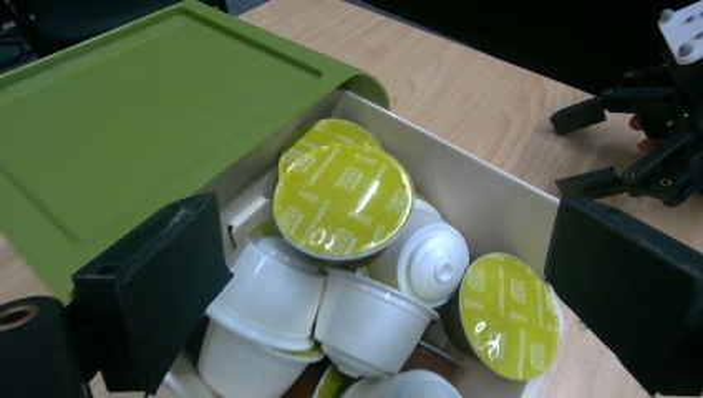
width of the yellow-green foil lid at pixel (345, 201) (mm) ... 51
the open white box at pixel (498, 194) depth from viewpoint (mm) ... 155
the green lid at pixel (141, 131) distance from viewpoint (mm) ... 141
